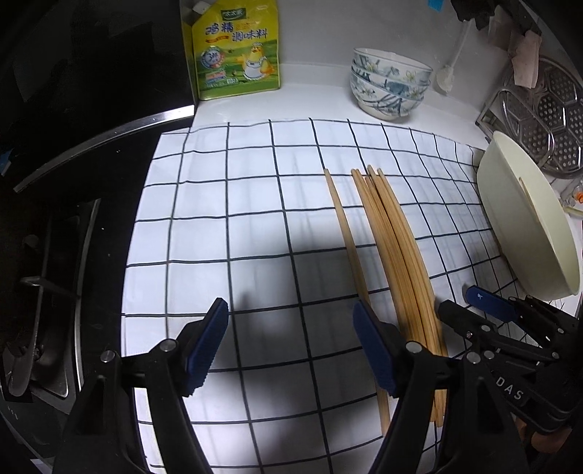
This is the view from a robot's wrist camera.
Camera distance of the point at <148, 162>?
207 millimetres.
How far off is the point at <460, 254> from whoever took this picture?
185 millimetres.
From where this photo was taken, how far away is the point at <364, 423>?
115 millimetres.
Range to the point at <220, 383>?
122 millimetres.
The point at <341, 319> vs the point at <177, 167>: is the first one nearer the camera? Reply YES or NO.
YES.
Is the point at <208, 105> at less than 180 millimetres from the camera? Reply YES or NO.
NO.
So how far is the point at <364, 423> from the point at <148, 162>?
325 millimetres.
